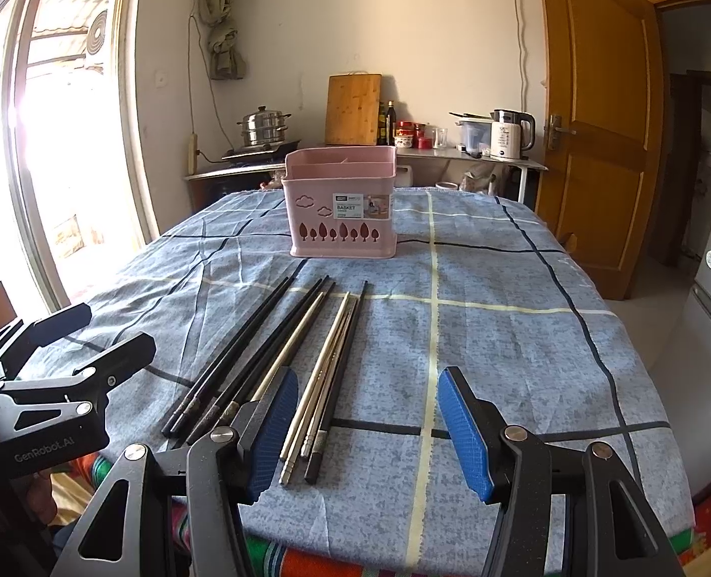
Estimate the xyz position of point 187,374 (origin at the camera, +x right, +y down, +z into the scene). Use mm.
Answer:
(-148, 74, 236)

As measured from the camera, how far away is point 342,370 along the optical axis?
0.237 m

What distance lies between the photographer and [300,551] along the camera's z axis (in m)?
0.118

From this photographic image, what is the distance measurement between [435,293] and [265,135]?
149.3cm

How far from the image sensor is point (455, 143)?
1537 mm

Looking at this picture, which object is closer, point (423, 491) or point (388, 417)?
point (423, 491)

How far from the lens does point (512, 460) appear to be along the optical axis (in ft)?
0.212

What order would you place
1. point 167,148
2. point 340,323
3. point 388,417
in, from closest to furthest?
1. point 388,417
2. point 340,323
3. point 167,148

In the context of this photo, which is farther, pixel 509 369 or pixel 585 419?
pixel 509 369

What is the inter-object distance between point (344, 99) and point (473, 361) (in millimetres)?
1709

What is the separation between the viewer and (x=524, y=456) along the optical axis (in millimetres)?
62

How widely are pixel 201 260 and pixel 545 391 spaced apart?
18.09 inches

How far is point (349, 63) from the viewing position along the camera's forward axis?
1.436m

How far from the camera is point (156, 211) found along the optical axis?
1325 mm

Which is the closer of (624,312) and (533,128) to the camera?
(533,128)

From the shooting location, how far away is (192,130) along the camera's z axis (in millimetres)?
1407

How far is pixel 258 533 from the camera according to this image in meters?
0.124

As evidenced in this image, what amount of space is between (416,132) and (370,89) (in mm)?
359

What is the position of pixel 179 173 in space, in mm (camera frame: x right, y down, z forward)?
(-960, -630, 1413)

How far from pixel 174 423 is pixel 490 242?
453 millimetres

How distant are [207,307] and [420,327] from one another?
0.232m

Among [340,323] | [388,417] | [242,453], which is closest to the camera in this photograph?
[242,453]

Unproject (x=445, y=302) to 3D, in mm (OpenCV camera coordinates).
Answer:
(92, 14, 309)
